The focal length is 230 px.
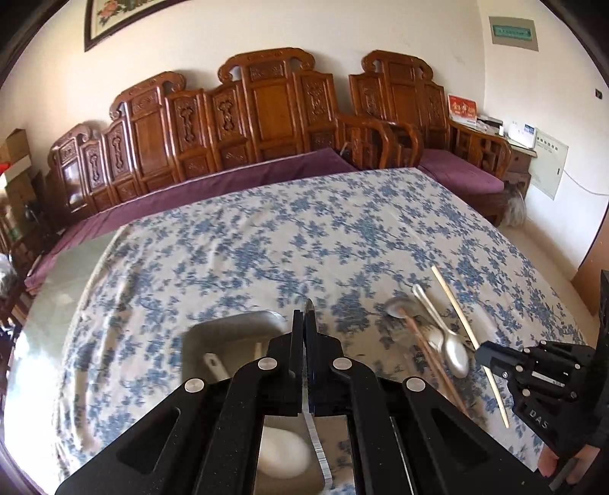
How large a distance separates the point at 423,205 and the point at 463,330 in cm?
34.3

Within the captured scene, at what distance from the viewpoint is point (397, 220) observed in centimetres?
46.0

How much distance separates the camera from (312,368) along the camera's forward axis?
0.082 m

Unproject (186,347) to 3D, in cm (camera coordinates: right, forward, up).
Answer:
(-13.3, 22.7, -10.0)

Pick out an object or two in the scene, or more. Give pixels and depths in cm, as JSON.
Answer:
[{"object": "blue-floral worktop", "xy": [267, 236], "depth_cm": 45.0}, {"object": "white ceramic spoon", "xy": [215, 366], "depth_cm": 24.4}, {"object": "metal ladle-type spoon", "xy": [400, 307], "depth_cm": 30.1}]

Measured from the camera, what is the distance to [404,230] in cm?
43.2

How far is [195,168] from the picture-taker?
111.0 centimetres

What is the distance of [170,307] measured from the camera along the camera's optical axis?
0.333 m

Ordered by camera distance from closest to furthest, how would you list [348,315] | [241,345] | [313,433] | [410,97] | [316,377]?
[316,377]
[313,433]
[241,345]
[348,315]
[410,97]

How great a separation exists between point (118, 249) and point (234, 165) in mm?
837

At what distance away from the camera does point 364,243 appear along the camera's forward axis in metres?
0.412

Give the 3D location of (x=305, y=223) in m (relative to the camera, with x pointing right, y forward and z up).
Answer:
(0.003, 0.475, 0.073)

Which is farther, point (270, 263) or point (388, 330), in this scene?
point (270, 263)

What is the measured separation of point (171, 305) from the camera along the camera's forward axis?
1.102 ft

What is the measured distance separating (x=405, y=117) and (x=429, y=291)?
1.309 meters

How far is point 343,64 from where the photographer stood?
3.242 feet

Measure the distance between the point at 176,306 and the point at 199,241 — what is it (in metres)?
0.172

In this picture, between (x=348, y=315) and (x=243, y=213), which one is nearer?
(x=348, y=315)
